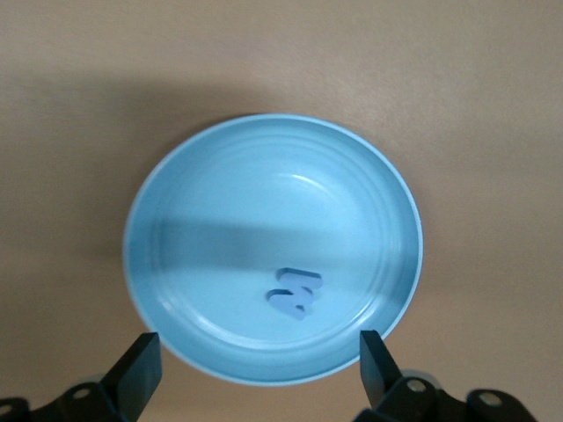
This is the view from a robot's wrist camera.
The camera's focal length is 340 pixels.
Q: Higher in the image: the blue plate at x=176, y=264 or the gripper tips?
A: the blue plate at x=176, y=264
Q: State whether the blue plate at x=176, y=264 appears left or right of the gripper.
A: left
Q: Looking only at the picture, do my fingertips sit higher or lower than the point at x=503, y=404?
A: higher
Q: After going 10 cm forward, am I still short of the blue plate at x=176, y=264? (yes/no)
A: no
